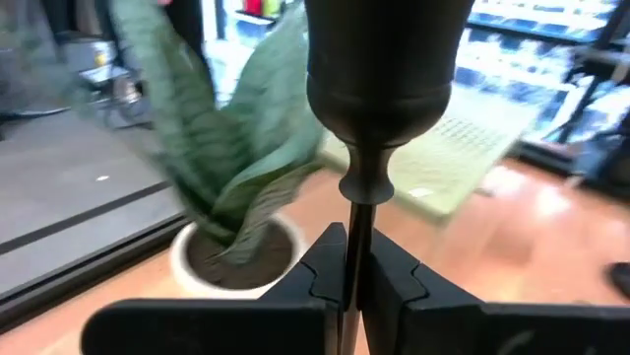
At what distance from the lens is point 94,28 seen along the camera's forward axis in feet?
10.609

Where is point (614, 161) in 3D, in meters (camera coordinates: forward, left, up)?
(0.504, -0.474, 0.031)

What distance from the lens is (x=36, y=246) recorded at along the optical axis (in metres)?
1.314

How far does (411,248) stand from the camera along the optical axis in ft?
1.186

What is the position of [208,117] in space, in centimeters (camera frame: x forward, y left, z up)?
(16.5, 5.7, 3.3)

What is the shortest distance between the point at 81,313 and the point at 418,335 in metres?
0.299

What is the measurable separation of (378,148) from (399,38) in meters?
0.023

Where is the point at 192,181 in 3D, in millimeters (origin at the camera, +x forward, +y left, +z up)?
(187, 74, -1)

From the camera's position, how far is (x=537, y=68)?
2.563 m

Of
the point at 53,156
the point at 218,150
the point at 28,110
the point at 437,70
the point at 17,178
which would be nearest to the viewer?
the point at 437,70

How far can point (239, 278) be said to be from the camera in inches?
8.75

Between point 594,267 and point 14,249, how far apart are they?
1.819 metres

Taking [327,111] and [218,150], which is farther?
[218,150]

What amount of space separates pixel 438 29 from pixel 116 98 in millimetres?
2566

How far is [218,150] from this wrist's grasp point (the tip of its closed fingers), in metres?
0.102

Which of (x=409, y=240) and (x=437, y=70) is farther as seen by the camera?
(x=409, y=240)

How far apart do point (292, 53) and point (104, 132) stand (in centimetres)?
247.2

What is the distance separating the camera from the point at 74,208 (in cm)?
152.3

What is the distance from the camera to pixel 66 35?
299.2 cm

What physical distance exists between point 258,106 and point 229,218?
7.1 centimetres

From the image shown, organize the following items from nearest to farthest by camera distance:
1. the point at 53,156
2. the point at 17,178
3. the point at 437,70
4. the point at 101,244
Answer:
the point at 437,70, the point at 101,244, the point at 17,178, the point at 53,156

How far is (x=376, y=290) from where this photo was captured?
7.4cm

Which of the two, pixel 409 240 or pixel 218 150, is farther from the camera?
pixel 409 240

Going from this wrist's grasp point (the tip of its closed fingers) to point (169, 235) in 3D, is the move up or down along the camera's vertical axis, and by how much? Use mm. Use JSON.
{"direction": "down", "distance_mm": 35}

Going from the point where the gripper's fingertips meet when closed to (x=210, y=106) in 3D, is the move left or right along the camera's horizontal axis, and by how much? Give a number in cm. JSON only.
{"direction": "left", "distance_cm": 6.5}

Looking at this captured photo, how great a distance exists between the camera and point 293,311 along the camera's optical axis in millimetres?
35

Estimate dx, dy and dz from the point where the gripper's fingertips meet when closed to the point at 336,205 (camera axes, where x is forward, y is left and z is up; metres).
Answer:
(0.304, -0.013, -0.013)
